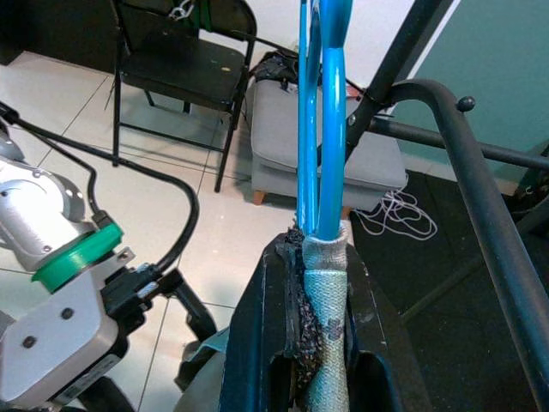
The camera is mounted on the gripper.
Need to know the nearer one: the point at [337, 100] or the point at [286, 57].
1. the point at [337, 100]
2. the point at [286, 57]
Answer:
1.
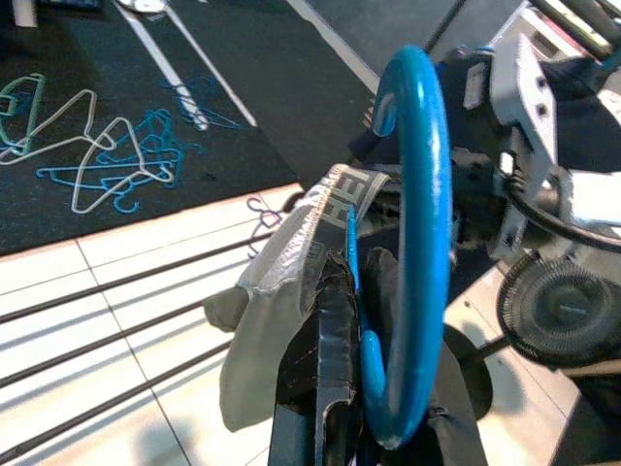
Need to know the nearer one: the point at [94, 163] or the point at [484, 87].
1. the point at [484, 87]
2. the point at [94, 163]
Answer:
1.
